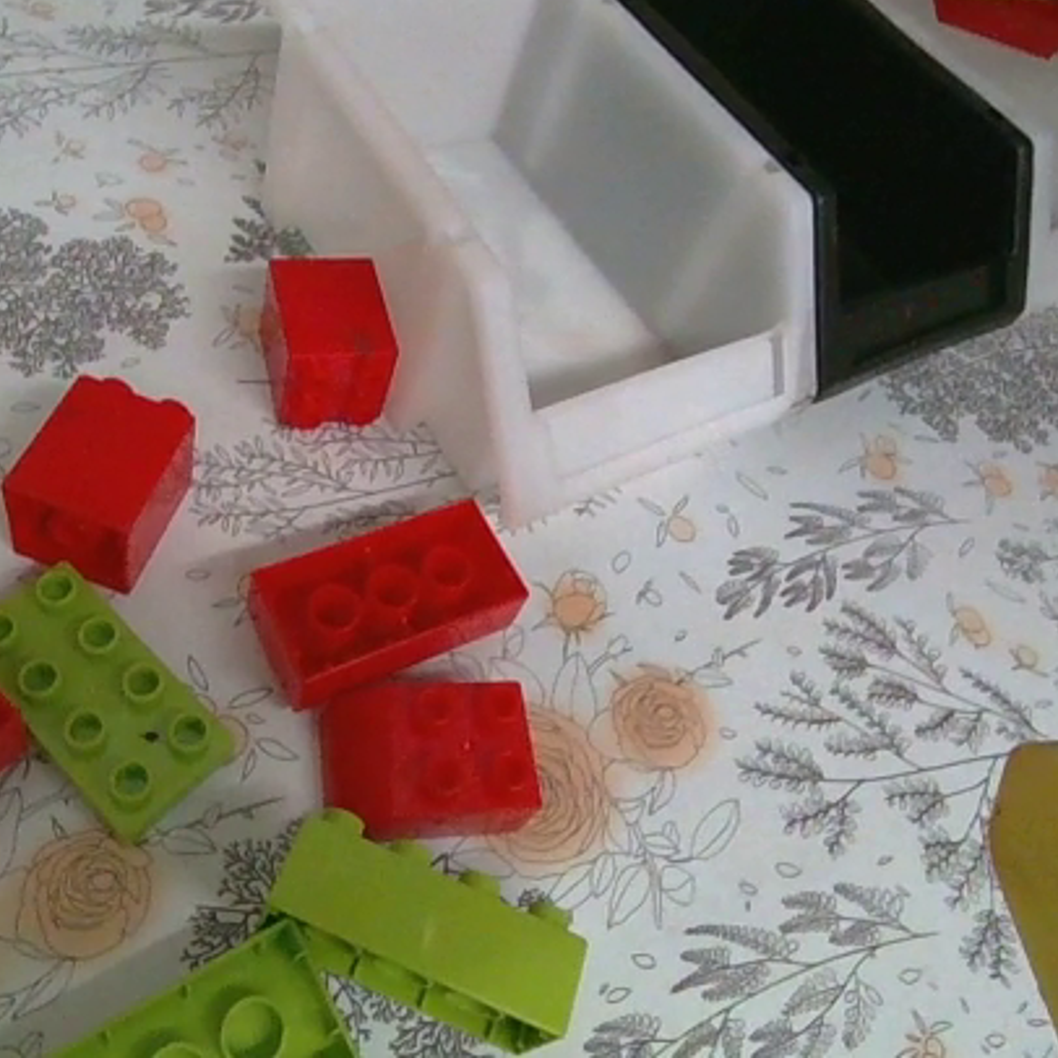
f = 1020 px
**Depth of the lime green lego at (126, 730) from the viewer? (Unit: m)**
roughly 0.228 m

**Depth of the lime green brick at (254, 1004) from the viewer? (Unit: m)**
roughly 0.202 m

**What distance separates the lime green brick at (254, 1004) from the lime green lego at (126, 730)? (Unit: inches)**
roughly 2.5 in

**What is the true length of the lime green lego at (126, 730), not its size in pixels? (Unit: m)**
roughly 0.063 m

